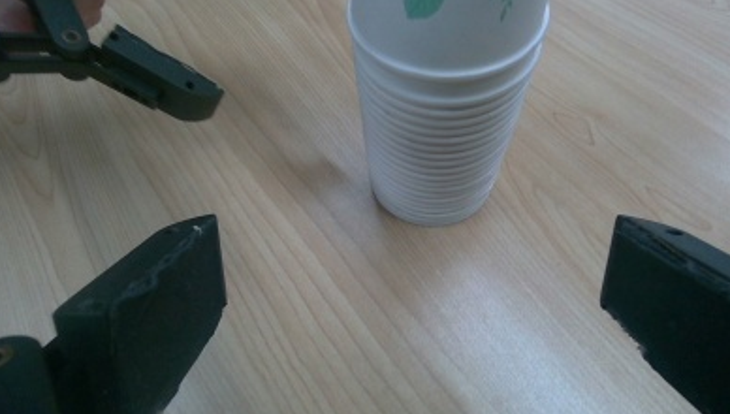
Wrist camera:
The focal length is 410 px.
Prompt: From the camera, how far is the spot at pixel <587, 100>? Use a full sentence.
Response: From the viewpoint of this photo, the spot at pixel <587, 100> is 25.9 cm away.

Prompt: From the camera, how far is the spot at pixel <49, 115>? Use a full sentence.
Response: From the viewpoint of this photo, the spot at pixel <49, 115> is 29.4 cm away.

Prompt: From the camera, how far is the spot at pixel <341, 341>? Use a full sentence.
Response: From the viewpoint of this photo, the spot at pixel <341, 341> is 20.0 cm away.

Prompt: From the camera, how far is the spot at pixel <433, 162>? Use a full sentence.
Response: From the viewpoint of this photo, the spot at pixel <433, 162> is 17.2 cm away.

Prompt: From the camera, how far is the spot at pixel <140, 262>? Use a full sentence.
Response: From the viewpoint of this photo, the spot at pixel <140, 262> is 7.1 cm away.

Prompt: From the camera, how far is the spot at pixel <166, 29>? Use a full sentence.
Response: From the viewpoint of this photo, the spot at pixel <166, 29> is 33.0 cm away.

